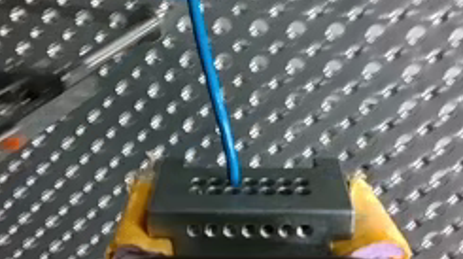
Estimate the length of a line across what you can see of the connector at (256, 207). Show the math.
Physical size ≈ 4.1 cm
Edges: (148, 207), (350, 207)
Apparent size = 350 - 148 = 202 px
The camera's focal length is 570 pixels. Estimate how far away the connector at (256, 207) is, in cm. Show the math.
Depth = focal length * physical size / apparent size = 570 * 4.1 / 202 = 11.6 cm
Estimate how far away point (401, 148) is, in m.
0.31
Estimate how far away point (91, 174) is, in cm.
36.1
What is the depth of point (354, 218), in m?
0.12
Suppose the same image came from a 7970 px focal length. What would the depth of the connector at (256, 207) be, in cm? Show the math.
Depth = focal length * physical size / apparent size = 7970 * 4.1 / 202 = 161.8 cm
